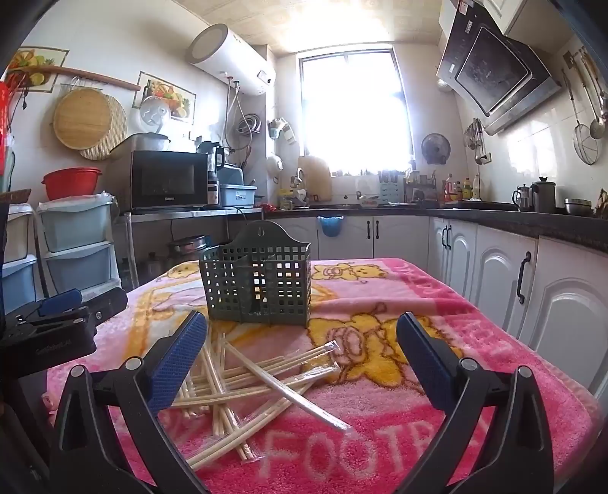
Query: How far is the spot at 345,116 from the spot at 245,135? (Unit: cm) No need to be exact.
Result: 104
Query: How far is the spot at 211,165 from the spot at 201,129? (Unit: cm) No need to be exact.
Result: 56
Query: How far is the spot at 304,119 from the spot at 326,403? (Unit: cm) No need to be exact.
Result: 255
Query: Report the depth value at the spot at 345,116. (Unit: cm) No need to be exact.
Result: 210
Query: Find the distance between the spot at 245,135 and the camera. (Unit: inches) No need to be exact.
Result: 75
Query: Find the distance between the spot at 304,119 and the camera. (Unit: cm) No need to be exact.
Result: 222
